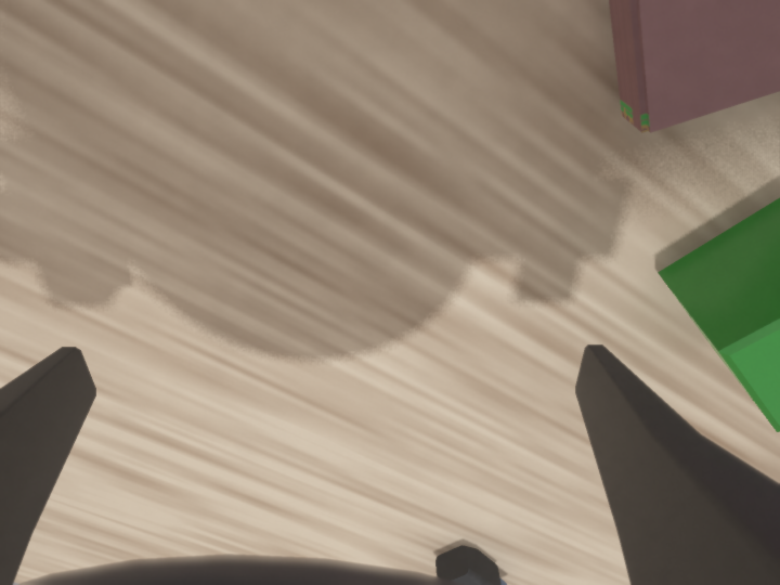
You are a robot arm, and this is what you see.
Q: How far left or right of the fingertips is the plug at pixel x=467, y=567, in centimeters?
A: right: 3.5
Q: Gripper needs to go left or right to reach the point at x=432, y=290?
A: right
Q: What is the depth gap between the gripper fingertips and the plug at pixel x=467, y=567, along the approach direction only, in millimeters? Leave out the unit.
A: 23
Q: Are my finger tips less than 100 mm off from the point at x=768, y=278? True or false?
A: True
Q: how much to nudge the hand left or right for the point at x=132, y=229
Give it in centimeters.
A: left: 4.5
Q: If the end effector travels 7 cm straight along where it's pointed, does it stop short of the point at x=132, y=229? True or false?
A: False
